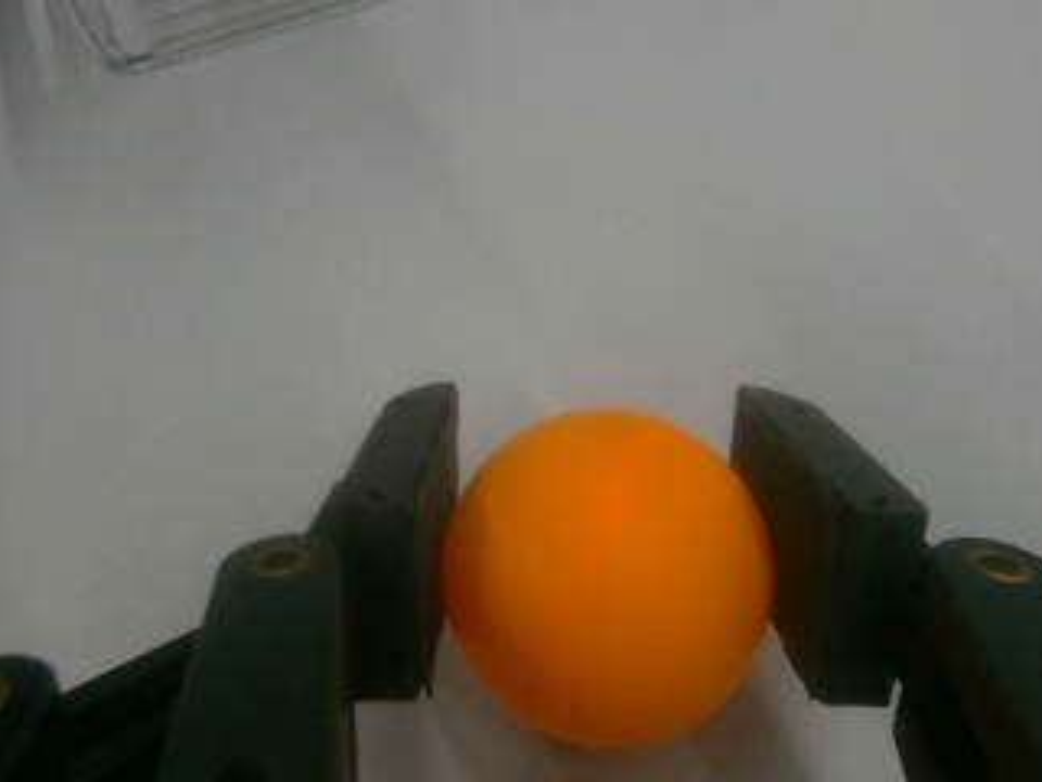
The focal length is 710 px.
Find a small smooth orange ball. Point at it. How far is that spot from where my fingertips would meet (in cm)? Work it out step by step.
Where the fingertips would meet: at (585, 432), depth ≈ 11.2 cm
Small smooth orange ball: at (607, 578), depth ≈ 6.2 cm
Ahead = object depth - fingertip depth = 6.2 - 11.2 = -5.0 cm
Right of the fingertips ≈ -0.2 cm
Down from the fingertips ≈ 1.0 cm
Total distance = √(ahead² + right² + down²) = √((-5.0)² + (-0.2)² + 1.0²) = 5.1 cm
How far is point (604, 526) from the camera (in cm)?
6.4
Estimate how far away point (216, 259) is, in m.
0.148
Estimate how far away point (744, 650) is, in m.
0.068
